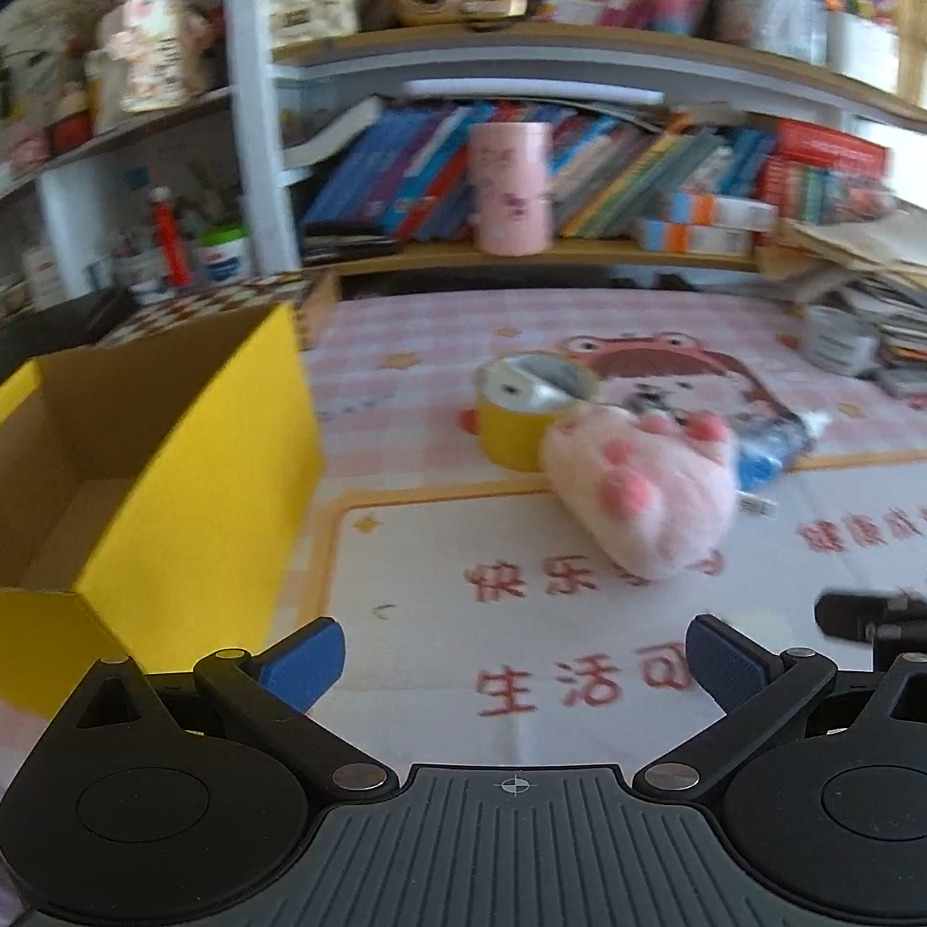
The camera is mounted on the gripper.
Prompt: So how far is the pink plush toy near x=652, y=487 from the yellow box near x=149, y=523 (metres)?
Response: 0.197

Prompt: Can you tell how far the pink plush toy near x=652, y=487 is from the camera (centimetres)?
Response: 22.4

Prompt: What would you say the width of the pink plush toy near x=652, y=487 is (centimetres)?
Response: 9.2

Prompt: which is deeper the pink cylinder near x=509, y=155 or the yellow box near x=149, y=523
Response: pink cylinder

